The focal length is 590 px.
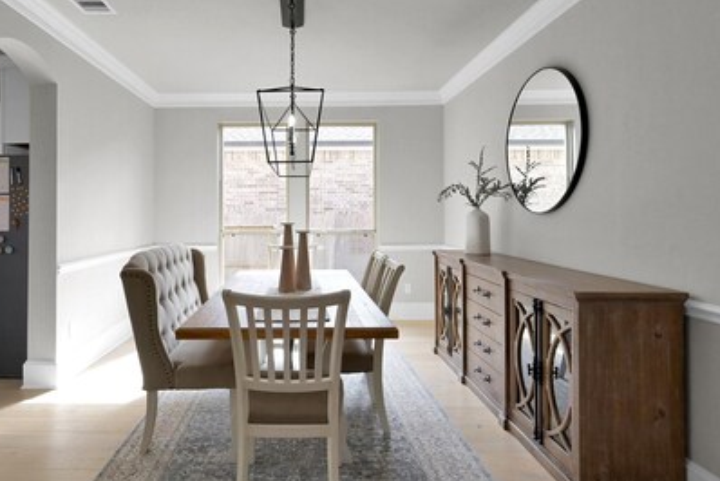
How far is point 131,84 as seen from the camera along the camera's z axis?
520 cm

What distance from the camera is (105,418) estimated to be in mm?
3262

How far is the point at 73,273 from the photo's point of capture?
395 centimetres

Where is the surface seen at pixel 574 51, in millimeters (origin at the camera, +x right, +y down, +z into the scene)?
(1183, -1064, 3430)

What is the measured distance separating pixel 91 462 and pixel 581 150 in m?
2.94

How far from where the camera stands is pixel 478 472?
277 cm

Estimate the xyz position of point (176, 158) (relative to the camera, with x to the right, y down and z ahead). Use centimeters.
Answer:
(-197, -88, 613)

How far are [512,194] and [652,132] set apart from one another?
64.9 inches

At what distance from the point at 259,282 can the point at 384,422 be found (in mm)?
1053

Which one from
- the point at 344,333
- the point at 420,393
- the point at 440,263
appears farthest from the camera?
the point at 440,263

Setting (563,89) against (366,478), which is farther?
(563,89)

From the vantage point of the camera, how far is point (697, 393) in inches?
98.5

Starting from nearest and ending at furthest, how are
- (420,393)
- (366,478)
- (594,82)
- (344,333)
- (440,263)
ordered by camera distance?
(344,333) → (366,478) → (594,82) → (420,393) → (440,263)

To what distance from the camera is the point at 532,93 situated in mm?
3894

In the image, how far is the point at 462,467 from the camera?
2.81 metres

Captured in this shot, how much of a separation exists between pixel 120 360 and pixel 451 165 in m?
3.64

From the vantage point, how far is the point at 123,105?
507cm

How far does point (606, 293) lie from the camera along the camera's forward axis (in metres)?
2.47

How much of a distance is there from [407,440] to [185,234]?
3.89m

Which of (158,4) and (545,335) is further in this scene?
(158,4)

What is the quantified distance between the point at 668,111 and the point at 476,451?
1.77m

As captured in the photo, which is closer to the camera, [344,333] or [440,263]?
[344,333]

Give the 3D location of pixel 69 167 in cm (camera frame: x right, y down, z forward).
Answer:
(-201, -51, 388)
